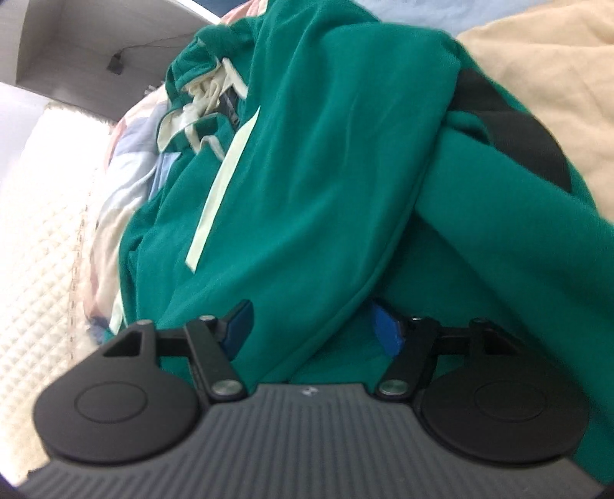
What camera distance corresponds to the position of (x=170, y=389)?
52 mm

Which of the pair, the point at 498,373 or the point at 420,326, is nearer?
the point at 498,373

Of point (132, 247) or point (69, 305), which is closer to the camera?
point (132, 247)

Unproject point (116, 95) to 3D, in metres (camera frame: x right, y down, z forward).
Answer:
(-1.027, -0.786, 1.105)

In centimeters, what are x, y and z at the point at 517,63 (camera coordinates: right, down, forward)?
(11.7, -10.2, 10.6)

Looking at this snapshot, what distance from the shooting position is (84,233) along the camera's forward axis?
32.73 inches

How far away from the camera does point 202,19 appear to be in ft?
3.405

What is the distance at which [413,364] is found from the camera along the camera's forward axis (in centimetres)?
6.5

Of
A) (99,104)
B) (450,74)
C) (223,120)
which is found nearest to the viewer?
(450,74)

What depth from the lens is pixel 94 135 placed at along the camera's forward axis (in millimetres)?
938

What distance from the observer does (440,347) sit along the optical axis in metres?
0.083

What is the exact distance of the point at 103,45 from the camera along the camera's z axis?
3.133ft

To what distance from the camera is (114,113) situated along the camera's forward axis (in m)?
1.069

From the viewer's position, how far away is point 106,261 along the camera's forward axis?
1.819ft

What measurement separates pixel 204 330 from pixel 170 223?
37.4 cm

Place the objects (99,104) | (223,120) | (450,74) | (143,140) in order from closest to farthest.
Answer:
(450,74) < (223,120) < (143,140) < (99,104)

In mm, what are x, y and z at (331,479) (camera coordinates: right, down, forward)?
(3, 38, 34)

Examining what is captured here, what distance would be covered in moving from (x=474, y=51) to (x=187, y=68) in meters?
0.459

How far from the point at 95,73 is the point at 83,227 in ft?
3.094

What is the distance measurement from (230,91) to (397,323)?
407mm

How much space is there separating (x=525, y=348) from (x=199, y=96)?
0.539 metres

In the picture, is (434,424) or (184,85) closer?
(434,424)

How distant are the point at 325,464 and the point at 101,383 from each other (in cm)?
5.3
